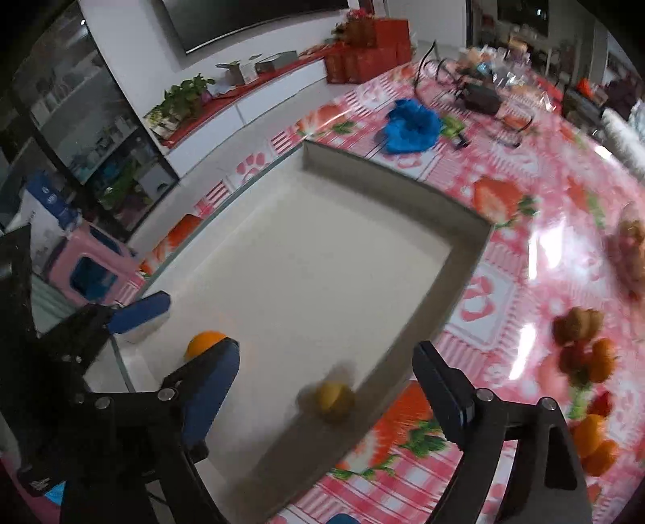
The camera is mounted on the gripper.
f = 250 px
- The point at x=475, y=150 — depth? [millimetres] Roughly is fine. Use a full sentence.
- The point at x=475, y=150 sits 246 millimetres from the camera.
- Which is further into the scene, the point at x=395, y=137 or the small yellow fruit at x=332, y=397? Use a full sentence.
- Depth comparison of the point at x=395, y=137 and the small yellow fruit at x=332, y=397: the farther is the point at x=395, y=137.
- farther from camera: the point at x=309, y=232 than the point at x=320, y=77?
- no
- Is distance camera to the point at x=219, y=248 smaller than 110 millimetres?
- no
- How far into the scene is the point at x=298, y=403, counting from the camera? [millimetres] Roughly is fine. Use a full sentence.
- The point at x=298, y=403 has a depth from the camera of 154 millimetres.
